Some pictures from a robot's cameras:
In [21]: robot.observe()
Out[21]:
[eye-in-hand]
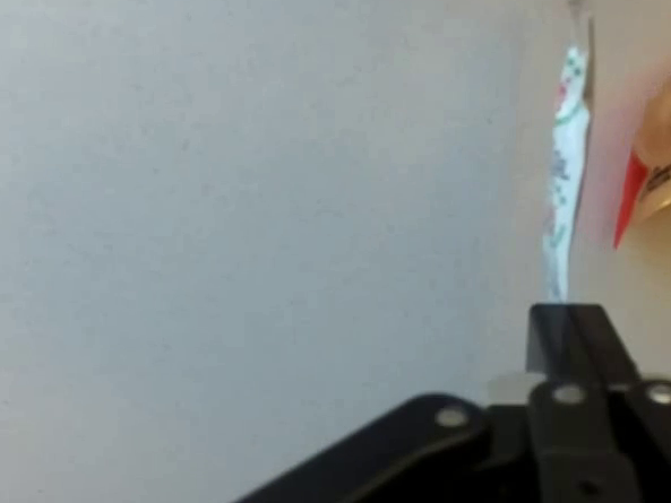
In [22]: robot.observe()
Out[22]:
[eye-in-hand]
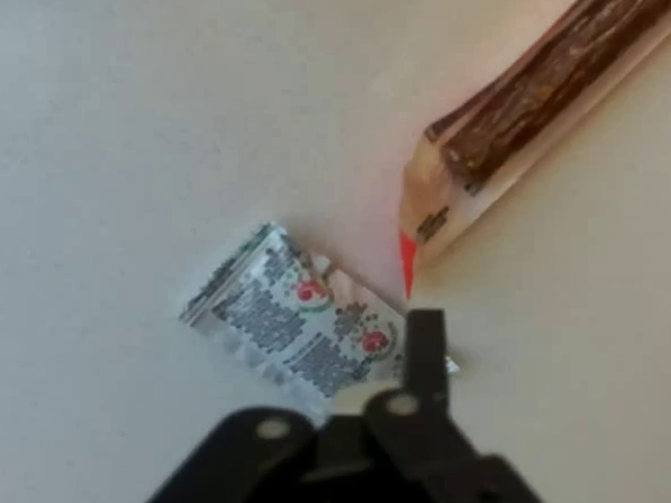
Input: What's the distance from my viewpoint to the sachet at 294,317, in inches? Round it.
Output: 9 in or so.
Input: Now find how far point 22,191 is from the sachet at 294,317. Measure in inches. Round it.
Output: About 3 in.
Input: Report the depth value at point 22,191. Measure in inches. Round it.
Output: Roughly 8 in.
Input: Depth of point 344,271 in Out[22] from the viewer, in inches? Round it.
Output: Estimated at 9 in.
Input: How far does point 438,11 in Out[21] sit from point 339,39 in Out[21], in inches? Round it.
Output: Straight line: 1 in.
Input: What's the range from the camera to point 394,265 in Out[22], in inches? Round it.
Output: About 9 in.
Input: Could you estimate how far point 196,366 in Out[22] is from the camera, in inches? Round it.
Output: I'd estimate 9 in.
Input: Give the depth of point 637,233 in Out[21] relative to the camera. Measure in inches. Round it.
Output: Around 9 in.
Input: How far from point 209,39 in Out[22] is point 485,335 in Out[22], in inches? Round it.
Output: Approximately 5 in.
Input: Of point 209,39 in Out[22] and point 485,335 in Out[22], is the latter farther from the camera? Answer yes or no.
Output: Yes.
